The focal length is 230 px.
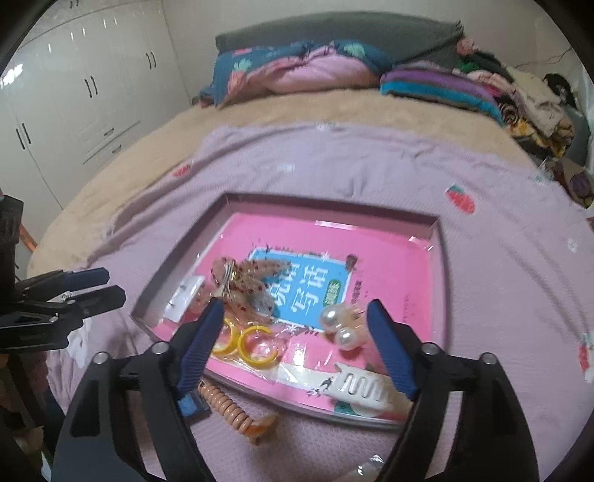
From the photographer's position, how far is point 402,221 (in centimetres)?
25.8

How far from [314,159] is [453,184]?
0.264 meters

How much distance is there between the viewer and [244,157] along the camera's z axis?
0.465m

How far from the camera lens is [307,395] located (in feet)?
0.532

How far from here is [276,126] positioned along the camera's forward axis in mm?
552

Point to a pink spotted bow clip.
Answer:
(252, 281)

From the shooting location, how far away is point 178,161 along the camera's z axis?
0.594 m

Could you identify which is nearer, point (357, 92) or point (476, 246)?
point (476, 246)

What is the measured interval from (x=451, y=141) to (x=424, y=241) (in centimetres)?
41.1

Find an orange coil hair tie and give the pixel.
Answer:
(226, 406)

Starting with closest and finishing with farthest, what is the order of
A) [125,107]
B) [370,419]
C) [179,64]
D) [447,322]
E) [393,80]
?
[370,419], [447,322], [393,80], [125,107], [179,64]

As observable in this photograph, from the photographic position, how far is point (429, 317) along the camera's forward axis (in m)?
0.190

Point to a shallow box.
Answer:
(327, 206)

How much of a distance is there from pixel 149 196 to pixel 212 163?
0.536 ft

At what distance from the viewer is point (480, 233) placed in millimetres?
240

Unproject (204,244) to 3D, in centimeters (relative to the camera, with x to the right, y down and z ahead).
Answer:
(-12.7, 0.1, 30.3)

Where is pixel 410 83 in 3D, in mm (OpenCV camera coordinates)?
(509, -712, 727)

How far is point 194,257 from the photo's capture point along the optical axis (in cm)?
28.7

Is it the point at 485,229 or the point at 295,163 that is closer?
the point at 485,229

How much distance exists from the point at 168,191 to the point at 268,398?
17.26 inches
